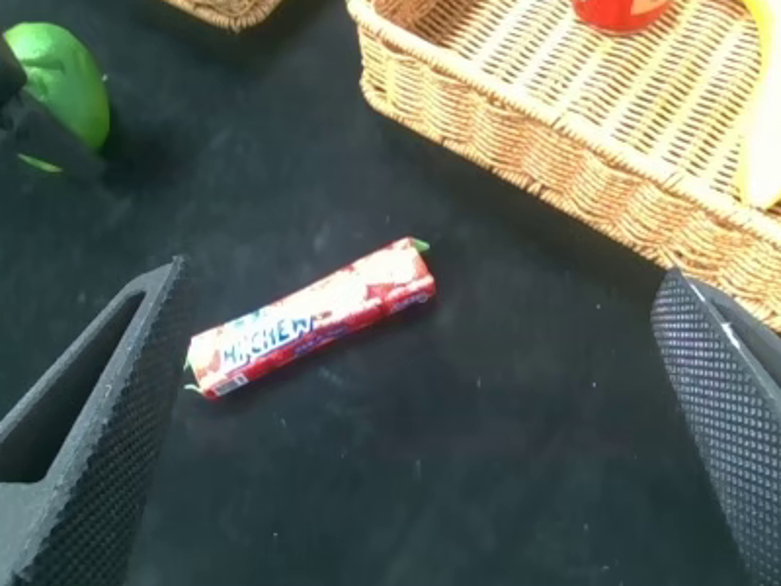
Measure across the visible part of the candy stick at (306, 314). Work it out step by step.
True size ≈ 3.0 cm
Edges: (296, 292), (321, 346)
Apparent size = sqrt((321 - 296)^2 + (346 - 292)^2) = 60 px
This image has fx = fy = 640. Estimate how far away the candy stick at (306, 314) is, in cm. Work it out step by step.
Distance = focal length * true size / apparent size = 640 * 3.0 / 60 = 32.0 cm
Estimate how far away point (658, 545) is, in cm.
28.0
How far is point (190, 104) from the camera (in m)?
0.392
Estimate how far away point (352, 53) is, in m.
0.396
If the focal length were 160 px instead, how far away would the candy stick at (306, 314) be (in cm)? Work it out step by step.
Distance = focal length * true size / apparent size = 160 * 3.0 / 60 = 8.0 cm
